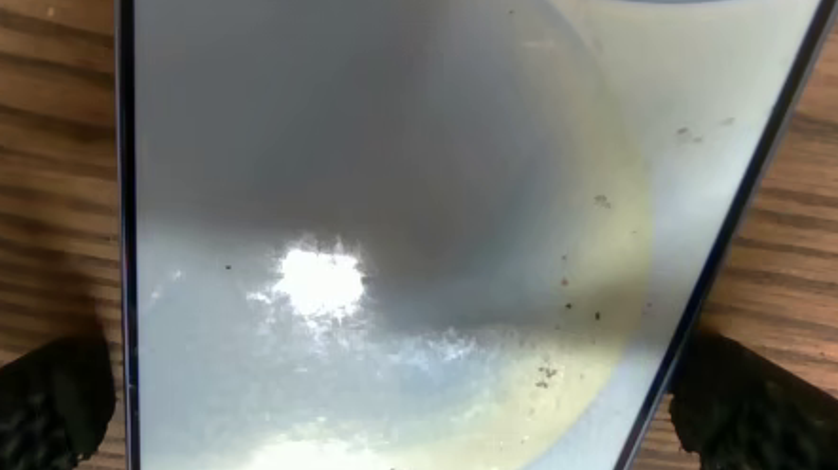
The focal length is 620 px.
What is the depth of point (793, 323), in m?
0.09
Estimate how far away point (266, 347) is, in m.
0.08
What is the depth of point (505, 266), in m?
0.08
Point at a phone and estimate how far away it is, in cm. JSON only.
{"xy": [474, 14], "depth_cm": 6.4}
